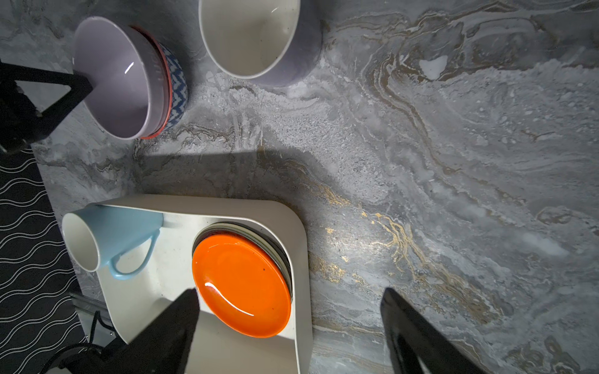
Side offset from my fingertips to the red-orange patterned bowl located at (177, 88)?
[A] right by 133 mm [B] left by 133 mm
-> B
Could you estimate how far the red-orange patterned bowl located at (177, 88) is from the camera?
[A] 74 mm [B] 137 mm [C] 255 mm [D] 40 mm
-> C
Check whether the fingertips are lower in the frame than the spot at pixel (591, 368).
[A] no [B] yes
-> A
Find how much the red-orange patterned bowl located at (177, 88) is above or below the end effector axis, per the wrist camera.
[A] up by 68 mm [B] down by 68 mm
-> A
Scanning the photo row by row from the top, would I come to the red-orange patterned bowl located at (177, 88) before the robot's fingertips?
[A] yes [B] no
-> A
